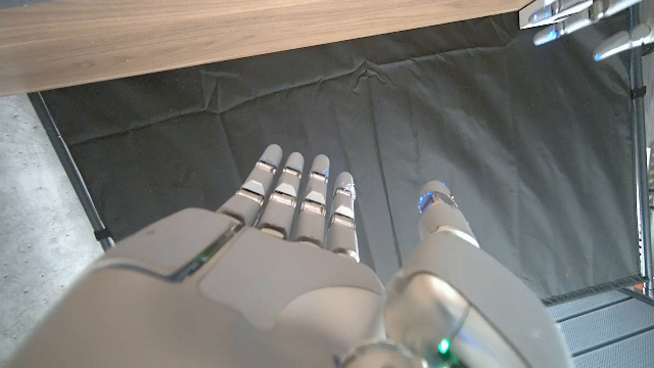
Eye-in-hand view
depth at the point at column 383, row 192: 650 mm
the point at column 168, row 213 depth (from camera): 604 mm
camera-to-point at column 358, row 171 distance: 633 mm
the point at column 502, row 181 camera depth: 672 mm
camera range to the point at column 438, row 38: 596 mm
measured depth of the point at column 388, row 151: 631 mm
